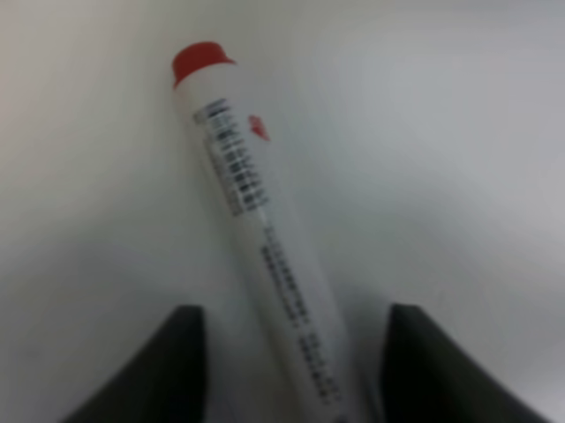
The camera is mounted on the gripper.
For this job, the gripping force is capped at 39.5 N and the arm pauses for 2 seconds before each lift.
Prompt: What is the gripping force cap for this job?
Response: The gripping force is capped at 39.5 N.

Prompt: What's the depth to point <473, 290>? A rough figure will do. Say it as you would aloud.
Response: one hundred twenty-four millimetres

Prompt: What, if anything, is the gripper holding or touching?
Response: Possibly the white marker between its fingers; contact isn't clear

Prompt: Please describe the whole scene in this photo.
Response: A white marker-like stick with a red end and dark printing along its side lies diagonally across the view. Two dark, blurry gripper fingers show at the bottom edge, one on either side of it. The background is a plain, pale grey surface with nothing else clearly visible.

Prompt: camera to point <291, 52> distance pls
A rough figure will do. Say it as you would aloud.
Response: one hundred thirty millimetres

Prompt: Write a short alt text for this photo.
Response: A white marker with a red end and dark lettering sits between two dark gripper fingers over a pale surface.

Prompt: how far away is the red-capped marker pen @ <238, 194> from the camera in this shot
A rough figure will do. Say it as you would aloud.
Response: one hundred seventeen millimetres

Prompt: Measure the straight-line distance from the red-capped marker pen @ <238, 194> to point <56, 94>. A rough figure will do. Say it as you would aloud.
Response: fifty-two millimetres

